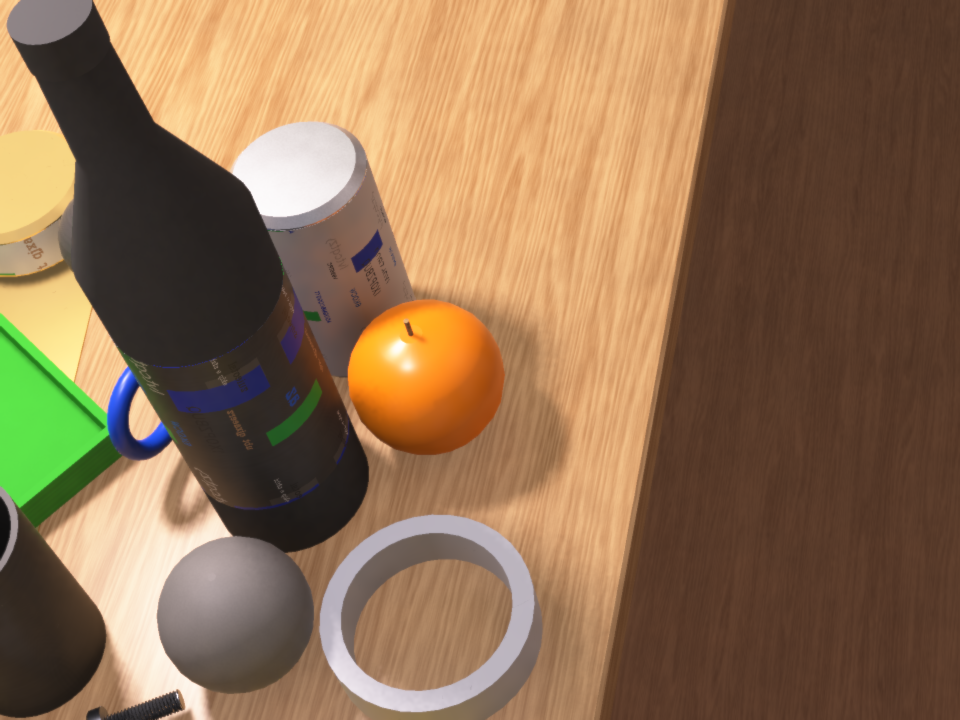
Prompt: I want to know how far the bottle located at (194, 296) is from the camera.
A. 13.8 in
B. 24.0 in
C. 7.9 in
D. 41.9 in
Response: B. 24.0 in

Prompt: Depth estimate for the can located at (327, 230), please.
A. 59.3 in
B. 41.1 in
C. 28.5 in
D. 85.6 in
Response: C. 28.5 in

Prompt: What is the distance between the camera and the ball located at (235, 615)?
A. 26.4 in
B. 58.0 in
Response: A. 26.4 in

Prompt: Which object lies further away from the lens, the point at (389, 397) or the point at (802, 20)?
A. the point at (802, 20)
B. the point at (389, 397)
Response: A. the point at (802, 20)

